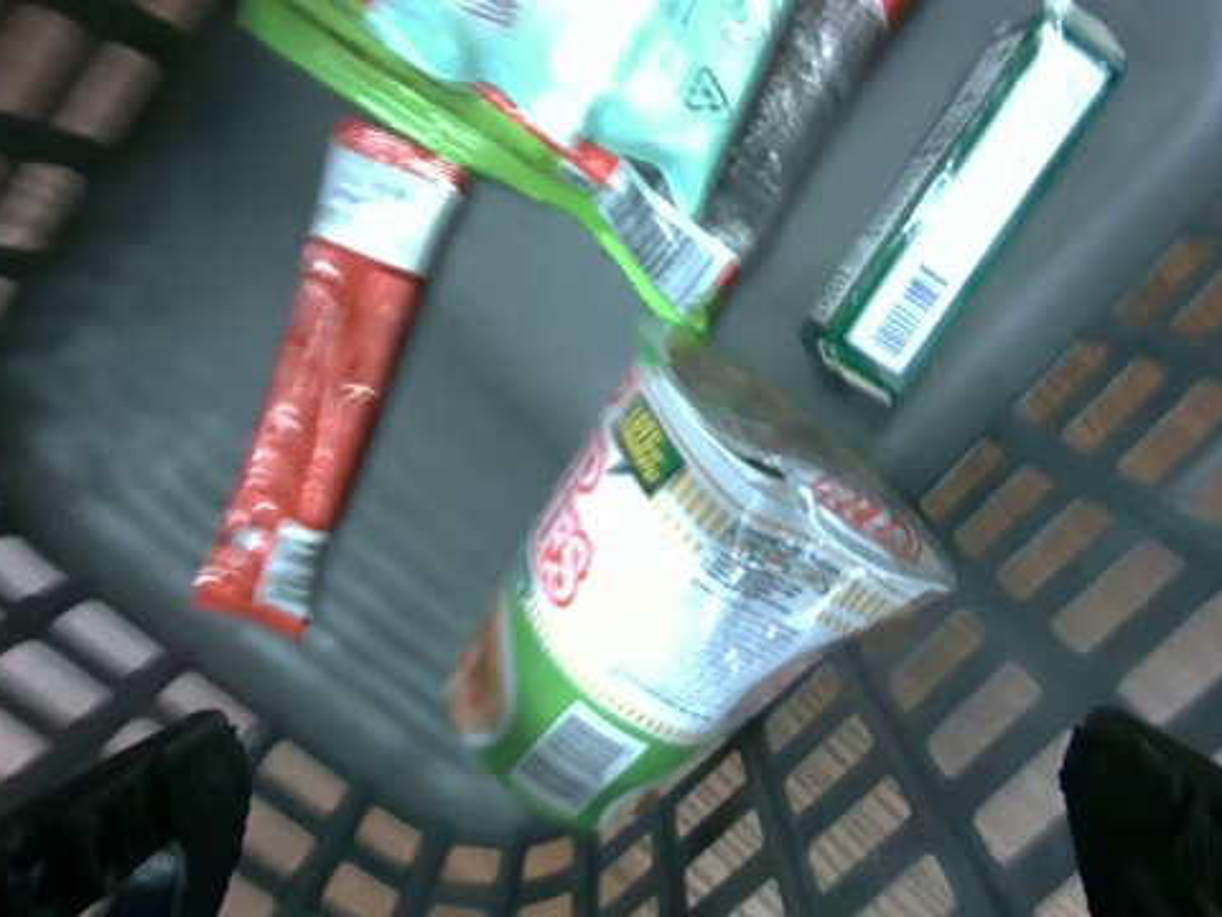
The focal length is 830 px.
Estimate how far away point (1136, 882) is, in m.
0.083
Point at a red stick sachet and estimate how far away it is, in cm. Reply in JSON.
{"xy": [324, 370], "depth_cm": 22.0}
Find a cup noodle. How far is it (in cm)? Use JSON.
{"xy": [698, 599], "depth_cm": 16.2}
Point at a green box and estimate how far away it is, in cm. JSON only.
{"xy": [963, 197], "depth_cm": 19.6}
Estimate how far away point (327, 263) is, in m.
0.211
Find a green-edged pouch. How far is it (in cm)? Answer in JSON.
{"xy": [533, 92], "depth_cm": 17.6}
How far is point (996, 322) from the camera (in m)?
0.231
